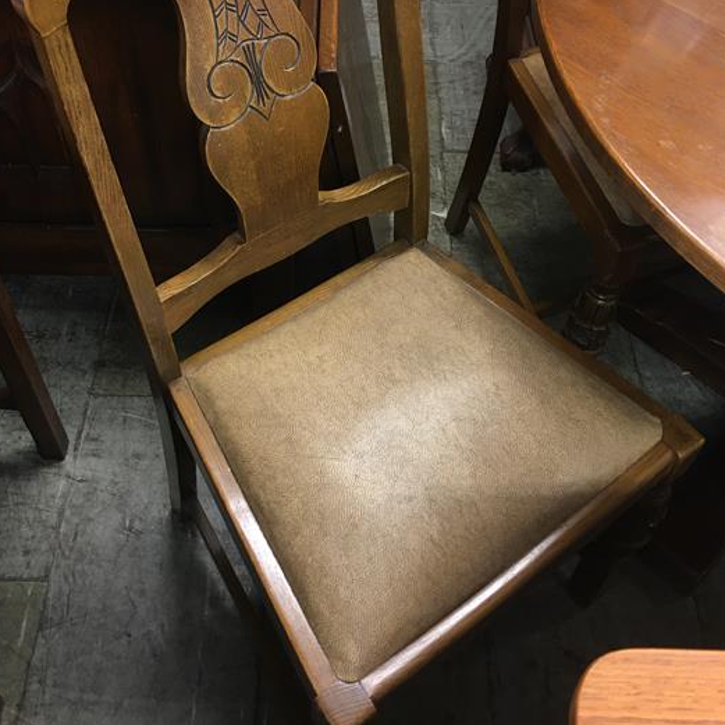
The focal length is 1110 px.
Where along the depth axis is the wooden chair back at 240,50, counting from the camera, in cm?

It's 102 cm away.

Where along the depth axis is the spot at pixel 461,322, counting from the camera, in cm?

It's 120 cm away.

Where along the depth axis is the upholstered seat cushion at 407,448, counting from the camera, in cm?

It's 110 cm away.

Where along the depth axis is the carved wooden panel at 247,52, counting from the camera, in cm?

It's 102 cm away.

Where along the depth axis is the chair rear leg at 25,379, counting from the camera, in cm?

It's 135 cm away.

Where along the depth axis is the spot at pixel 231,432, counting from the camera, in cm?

It's 111 cm away.

